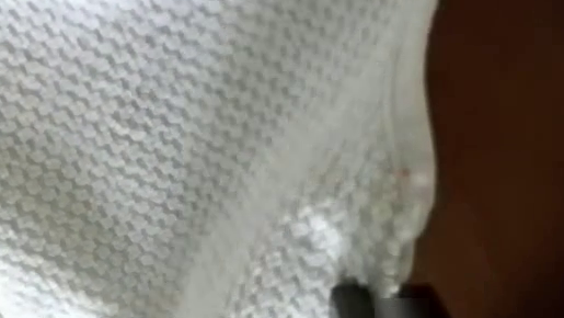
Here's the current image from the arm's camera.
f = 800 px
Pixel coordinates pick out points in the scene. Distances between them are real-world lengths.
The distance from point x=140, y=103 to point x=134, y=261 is 5 cm.
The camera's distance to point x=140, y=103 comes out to 22 cm.
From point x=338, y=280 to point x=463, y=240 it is 7 cm.
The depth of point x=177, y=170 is 22 cm.
